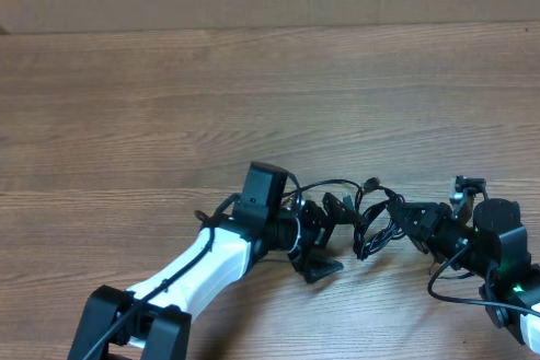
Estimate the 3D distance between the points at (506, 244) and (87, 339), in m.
0.461
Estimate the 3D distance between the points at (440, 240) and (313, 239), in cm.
18.7
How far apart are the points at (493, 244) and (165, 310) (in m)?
0.396
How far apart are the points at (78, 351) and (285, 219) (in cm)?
35.9
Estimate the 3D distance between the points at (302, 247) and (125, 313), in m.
0.327
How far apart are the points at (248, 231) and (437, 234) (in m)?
0.271
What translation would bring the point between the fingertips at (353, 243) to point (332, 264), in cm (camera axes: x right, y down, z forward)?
-3.5, 3.6, 1.1
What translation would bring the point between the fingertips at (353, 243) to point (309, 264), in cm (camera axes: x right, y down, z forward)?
-7.2, 3.2, -1.6
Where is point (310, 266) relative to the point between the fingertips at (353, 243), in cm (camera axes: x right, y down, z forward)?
-7.0, 3.5, -2.1
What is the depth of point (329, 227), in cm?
75.0
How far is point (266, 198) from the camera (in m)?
0.689
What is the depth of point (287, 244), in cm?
74.3
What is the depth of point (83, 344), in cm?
43.9
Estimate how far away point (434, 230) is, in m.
0.709
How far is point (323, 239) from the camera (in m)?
0.758
